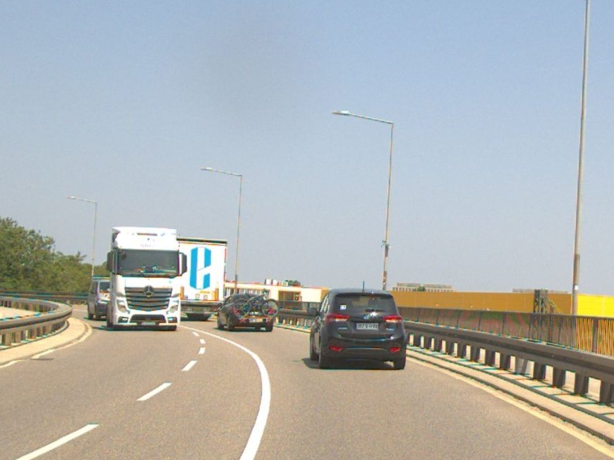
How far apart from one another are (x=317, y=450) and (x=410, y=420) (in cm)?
272

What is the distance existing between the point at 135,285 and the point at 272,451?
1337 inches

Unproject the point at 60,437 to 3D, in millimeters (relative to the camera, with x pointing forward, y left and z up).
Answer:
(11684, 2473, -1999)

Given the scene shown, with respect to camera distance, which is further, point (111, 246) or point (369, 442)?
point (111, 246)

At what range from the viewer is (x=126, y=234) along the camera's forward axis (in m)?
44.7

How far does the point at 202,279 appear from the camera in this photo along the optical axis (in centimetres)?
5673

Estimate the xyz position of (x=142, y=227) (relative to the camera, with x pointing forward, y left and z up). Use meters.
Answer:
(46.03, 6.50, 0.07)

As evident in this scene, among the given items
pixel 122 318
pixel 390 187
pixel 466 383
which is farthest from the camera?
pixel 390 187

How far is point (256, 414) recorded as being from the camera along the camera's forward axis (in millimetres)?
13844

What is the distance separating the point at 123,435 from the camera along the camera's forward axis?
11867 mm

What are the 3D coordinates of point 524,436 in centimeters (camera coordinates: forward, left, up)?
(1183, -231, -211)

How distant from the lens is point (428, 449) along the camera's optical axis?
35.7 ft

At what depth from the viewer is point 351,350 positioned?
72.5 ft

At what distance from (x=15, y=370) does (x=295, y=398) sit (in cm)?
756

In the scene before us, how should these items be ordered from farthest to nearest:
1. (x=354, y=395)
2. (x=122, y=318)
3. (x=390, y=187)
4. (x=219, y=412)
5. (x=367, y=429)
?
(x=390, y=187)
(x=122, y=318)
(x=354, y=395)
(x=219, y=412)
(x=367, y=429)

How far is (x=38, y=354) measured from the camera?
85.4ft

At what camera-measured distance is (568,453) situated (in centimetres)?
1049

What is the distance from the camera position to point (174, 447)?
1106 centimetres

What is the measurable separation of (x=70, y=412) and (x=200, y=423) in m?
2.01

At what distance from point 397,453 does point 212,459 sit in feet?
5.71

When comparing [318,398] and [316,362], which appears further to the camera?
[316,362]

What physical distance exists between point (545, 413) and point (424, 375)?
20.5ft

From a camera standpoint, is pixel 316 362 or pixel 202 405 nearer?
pixel 202 405
